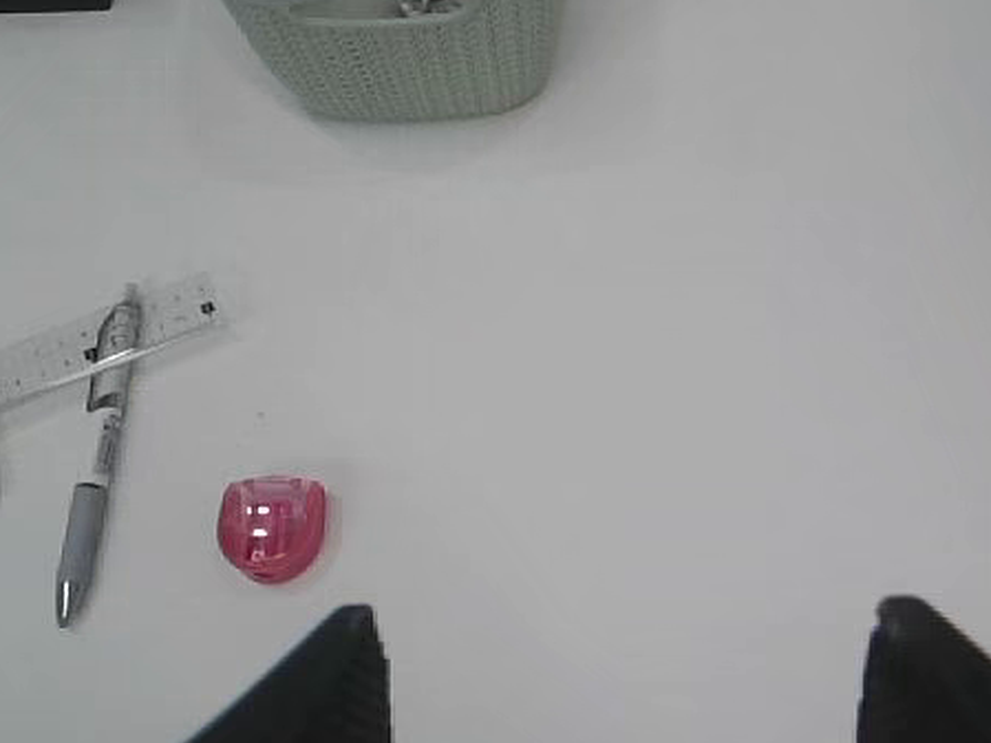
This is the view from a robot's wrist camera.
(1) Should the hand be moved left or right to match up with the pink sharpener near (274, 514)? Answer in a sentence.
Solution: With respect to the fingers, the pink sharpener near (274, 514) is located on the left.
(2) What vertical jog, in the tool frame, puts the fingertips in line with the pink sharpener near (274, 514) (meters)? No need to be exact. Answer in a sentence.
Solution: The gripper's vertical error to the pink sharpener near (274, 514), expressed in its own frame, is 0.14 meters down.
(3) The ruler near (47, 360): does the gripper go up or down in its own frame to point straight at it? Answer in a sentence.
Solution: In the tool frame, the vertical direction toward the ruler near (47, 360) is down.
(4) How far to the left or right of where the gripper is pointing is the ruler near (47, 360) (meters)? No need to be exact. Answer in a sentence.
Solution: Compared with the fingertips, the ruler near (47, 360) sits off to the side by 0.23 meters left.
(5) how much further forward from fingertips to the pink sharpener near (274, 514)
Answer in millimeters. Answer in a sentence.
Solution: The approach depth from the fingertips to the pink sharpener near (274, 514) is about 263 millimeters.
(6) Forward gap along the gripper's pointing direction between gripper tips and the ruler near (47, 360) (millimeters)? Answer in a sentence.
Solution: Counting only the direction the gripper points, the ruler near (47, 360) is ahead of the jaw tips by 332 millimeters.
